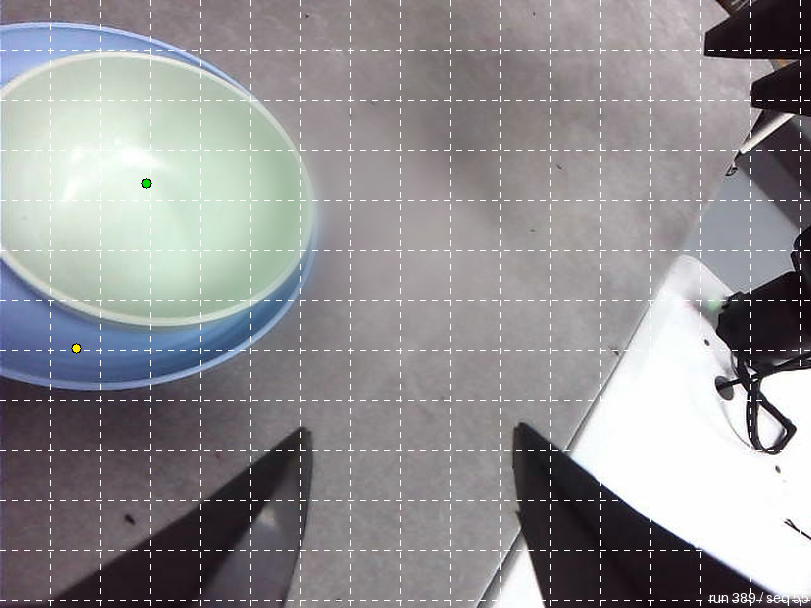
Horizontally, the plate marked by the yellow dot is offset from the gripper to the left.
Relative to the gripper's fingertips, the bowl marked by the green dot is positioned 14cm left, 3cm up and 19cm forward.
